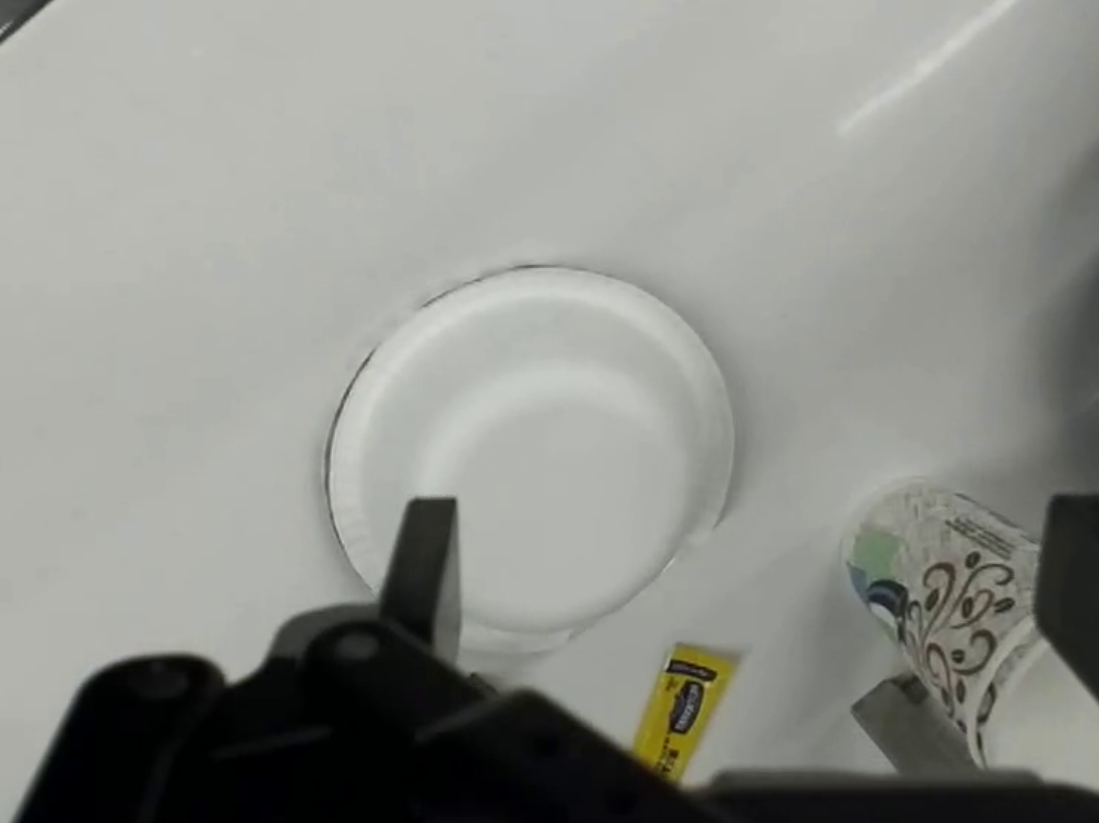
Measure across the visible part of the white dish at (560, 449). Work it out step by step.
Physical size ≈ 12.6 cm
Opposite edges: (404, 321), (648, 584)
Size in pixels = sqrt((648 - 404)^2 + (584 - 321)^2) = 359 px
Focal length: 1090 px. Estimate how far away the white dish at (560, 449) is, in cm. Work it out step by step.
Distance from the camera = focal length * physical size / size in pixels = 1090 * 12.6 / 359 = 38.3 cm
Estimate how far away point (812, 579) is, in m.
0.47
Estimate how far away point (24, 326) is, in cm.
34.4
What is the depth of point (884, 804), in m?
0.09
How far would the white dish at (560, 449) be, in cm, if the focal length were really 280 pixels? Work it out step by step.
Distance from the camera = focal length * physical size / size in pixels = 280 * 12.6 / 359 = 9.8 cm
